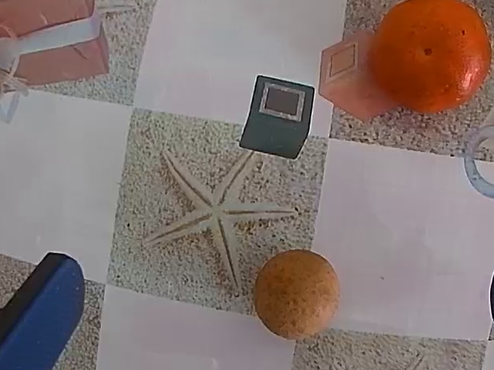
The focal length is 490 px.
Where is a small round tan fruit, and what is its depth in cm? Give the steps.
Position in the image: (296, 294)
Edge pixels: (252, 295), (340, 295)
Apparent size = 340 − 252 = 88 px
True size ≈ 2.5 cm
Depth = focal length × true size / apparent size = 490 × 2.5 / 88 = 13.9 cm
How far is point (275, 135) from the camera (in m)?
0.158
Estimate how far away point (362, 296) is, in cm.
14.9
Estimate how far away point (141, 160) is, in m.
0.157
